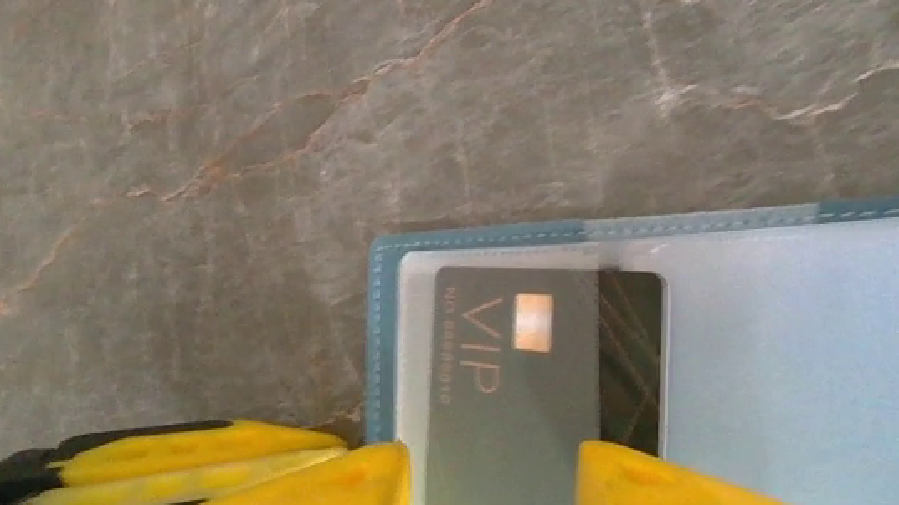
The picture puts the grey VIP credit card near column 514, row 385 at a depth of 13 cm.
